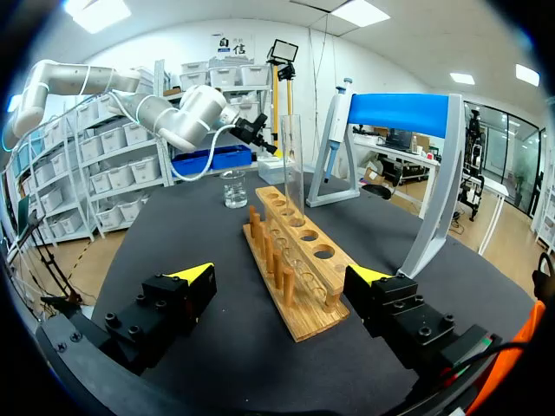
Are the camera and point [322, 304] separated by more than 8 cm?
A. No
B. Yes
B. Yes
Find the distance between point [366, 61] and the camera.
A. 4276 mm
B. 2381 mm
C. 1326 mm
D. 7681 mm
B. 2381 mm
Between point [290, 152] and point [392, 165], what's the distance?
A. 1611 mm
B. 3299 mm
B. 3299 mm
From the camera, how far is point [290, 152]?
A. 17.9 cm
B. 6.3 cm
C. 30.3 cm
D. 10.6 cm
A. 17.9 cm
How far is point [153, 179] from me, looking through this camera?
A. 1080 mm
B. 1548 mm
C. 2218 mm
B. 1548 mm
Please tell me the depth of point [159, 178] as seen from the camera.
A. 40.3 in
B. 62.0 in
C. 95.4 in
B. 62.0 in
